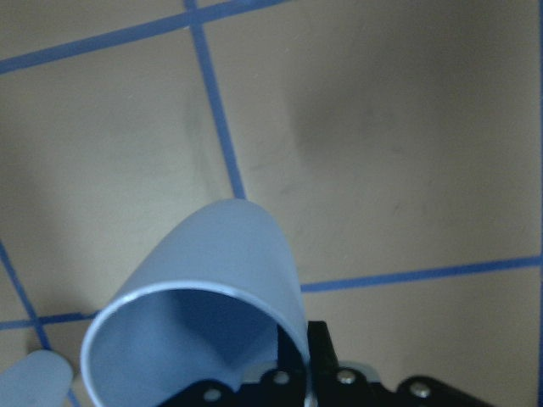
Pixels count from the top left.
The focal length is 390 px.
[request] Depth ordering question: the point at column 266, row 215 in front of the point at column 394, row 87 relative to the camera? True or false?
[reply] true
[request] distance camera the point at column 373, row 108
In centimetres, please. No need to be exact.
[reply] 29
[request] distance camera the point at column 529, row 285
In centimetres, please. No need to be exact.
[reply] 33
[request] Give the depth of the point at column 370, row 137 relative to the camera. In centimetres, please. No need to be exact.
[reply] 30
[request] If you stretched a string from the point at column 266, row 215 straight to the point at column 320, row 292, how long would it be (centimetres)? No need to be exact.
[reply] 16
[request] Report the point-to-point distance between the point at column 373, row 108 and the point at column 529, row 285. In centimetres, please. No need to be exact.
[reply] 20
